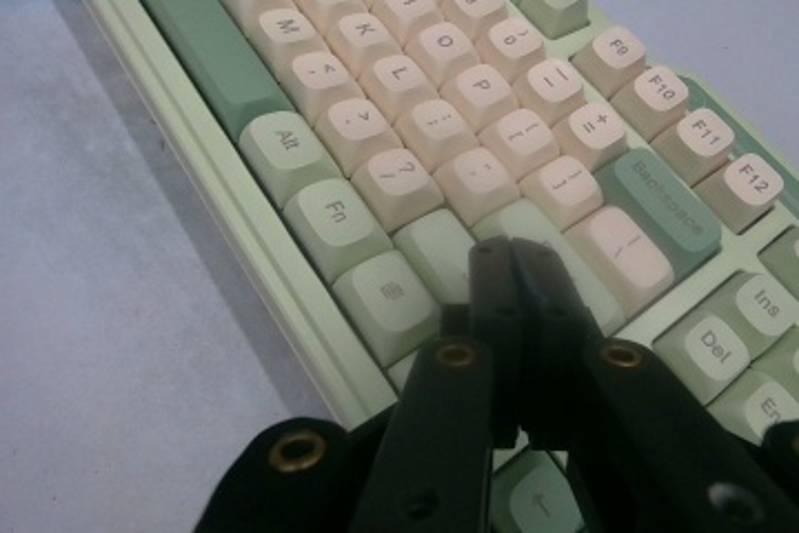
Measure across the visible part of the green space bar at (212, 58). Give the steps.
Physical size ≈ 1.7 cm
Opposite edges: (190, 73), (244, 38)
Size in the image = sqrt((244 - 190)^2 + (73 - 38)^2) = 64 px
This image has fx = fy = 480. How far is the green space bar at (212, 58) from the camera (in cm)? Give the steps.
Distance = focal length * physical size / size in the image = 480 * 1.7 / 64 = 12.8 cm
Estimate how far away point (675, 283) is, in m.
0.128
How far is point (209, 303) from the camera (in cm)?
12.3
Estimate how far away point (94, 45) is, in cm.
15.2
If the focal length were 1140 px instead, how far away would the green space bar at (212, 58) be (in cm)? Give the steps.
Distance = focal length * physical size / size in the image = 1140 * 1.7 / 64 = 30.3 cm
